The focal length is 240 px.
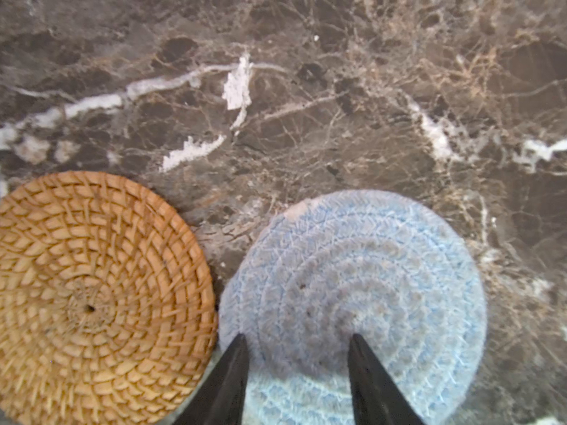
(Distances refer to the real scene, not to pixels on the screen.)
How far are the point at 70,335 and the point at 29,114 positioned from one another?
8.8cm

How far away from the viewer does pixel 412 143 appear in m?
0.097

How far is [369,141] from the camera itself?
0.321 feet

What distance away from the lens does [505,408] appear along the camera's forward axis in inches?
3.88

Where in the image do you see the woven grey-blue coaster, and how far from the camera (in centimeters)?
(352, 280), 9.4 centimeters

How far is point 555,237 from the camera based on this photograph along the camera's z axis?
9.5 cm

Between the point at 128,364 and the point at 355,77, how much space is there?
5.78 inches

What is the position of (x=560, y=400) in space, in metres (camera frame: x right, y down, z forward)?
(0.121, 0.077, 0.097)

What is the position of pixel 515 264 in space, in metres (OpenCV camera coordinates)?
(0.099, 0.021, 0.096)

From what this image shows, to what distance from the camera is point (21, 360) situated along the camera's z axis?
0.105 m

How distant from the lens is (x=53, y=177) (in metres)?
0.102

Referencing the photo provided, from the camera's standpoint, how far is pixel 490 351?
0.321 feet

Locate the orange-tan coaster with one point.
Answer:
(86, 298)

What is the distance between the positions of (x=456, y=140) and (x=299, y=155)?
0.216 feet

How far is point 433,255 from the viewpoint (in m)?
0.092
